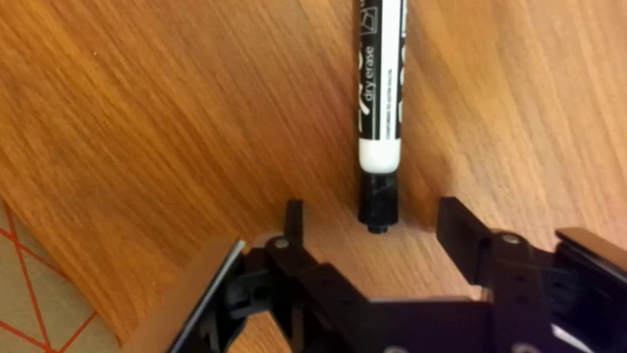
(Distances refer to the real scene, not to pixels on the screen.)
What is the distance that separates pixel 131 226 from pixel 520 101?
0.618ft

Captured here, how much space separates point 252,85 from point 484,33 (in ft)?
0.333

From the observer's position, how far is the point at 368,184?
15.7 centimetres

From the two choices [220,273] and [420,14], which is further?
[420,14]

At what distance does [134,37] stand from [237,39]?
0.043 meters

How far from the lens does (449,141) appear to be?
16.4cm

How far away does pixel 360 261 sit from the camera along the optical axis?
17.9cm

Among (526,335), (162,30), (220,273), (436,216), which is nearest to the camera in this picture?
(526,335)

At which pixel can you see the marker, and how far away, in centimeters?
(381, 112), 14.6 centimeters

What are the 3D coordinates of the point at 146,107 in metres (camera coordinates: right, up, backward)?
(-0.073, 0.031, -0.157)

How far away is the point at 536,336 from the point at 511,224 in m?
0.115

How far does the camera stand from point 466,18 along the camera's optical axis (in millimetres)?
151

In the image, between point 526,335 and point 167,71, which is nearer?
point 526,335

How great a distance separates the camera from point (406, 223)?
0.572 feet

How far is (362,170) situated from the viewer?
158 mm

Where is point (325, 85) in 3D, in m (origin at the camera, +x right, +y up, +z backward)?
(0.005, 0.040, -0.157)

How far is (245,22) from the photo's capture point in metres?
0.149

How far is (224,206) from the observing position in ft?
0.557
